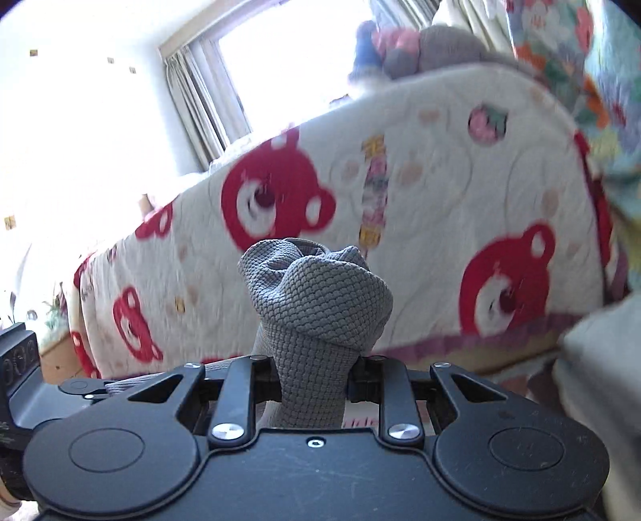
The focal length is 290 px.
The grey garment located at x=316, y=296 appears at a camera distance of 96 mm.
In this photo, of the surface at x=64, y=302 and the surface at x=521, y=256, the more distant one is the surface at x=64, y=302.
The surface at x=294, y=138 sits 510 mm from the camera.
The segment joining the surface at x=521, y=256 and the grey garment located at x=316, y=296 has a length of 481 mm.
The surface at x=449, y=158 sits 421 mm from the camera.
